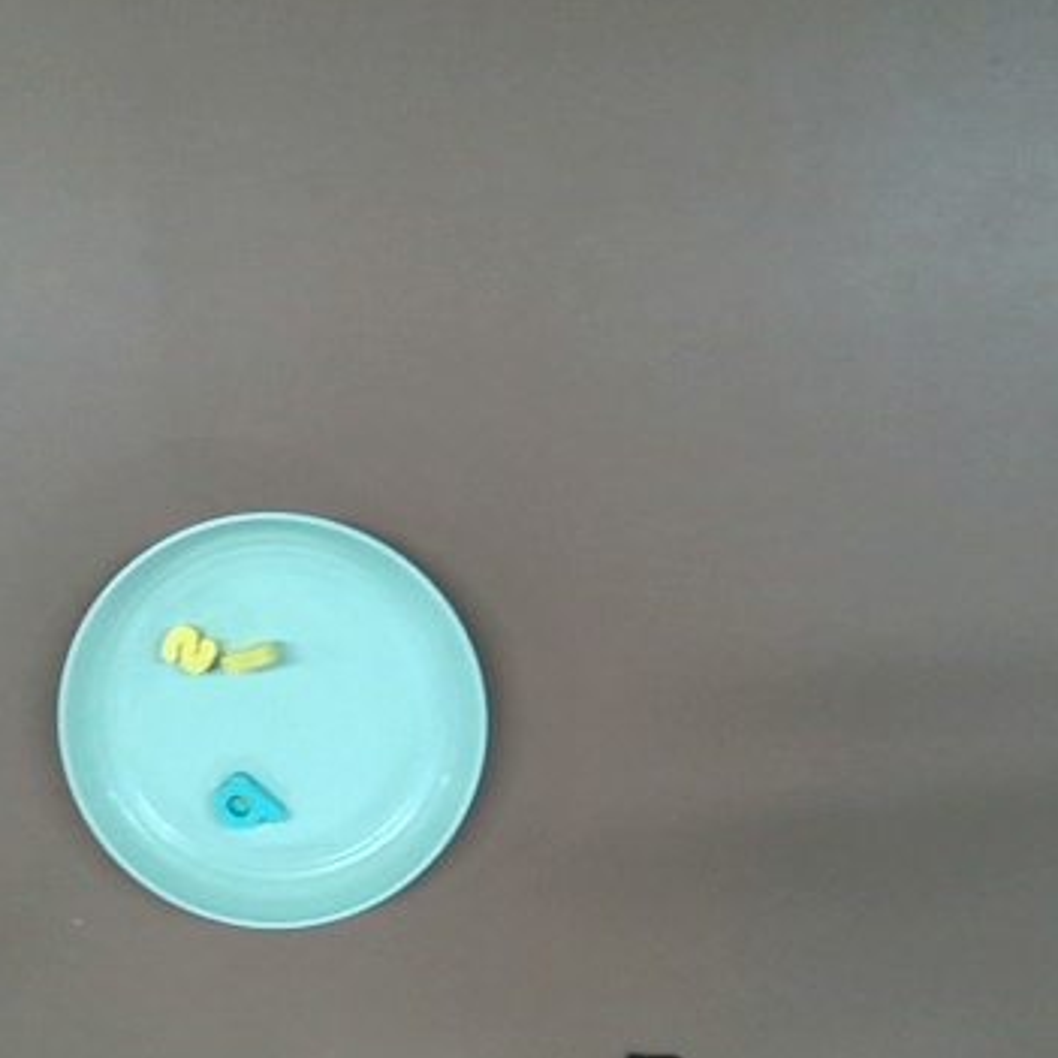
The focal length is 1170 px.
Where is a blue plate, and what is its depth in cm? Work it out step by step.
Pixel: (363, 733)
Edges: (58, 720), (486, 720)
Apparent size = 486 − 58 = 428 px
Physical size ≈ 19.9 cm
Distance from the camera = focal length × physical size / apparent size = 1170 × 19.9 / 428 = 54.4 cm
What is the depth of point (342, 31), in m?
0.508
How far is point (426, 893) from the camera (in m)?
0.583
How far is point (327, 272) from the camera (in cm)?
52.8
